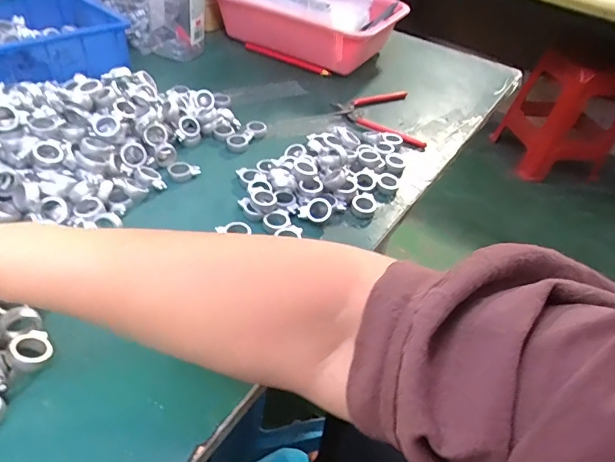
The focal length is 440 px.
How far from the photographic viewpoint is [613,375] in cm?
15.6

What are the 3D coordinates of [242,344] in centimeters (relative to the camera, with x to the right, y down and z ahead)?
(-3.5, 6.0, 23.3)

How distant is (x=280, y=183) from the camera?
0.456 m

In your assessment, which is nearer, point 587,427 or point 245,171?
point 587,427

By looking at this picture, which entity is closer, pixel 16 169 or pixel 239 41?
pixel 16 169

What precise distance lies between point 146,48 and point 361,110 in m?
0.357

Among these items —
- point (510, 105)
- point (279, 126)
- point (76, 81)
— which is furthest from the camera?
point (510, 105)

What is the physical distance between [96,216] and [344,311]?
0.889 feet

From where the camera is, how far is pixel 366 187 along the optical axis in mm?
482

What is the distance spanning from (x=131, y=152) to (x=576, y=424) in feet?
1.444

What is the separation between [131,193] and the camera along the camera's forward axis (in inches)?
17.01

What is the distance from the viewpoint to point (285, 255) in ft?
0.800

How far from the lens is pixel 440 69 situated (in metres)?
0.760

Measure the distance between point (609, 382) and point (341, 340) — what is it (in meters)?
0.114

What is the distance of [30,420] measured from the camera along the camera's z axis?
28.2 cm

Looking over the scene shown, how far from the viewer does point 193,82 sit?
693mm

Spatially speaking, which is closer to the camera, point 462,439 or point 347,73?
point 462,439

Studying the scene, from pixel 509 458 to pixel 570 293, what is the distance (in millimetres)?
74

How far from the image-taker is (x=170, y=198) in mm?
455

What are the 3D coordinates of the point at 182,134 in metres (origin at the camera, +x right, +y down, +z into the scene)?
(-0.145, -0.112, 0.512)

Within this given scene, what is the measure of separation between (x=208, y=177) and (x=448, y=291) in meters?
0.352

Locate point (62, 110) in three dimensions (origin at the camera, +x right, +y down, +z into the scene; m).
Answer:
(-0.252, -0.124, 0.455)

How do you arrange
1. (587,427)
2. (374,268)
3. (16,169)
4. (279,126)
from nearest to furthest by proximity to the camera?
(587,427), (374,268), (16,169), (279,126)
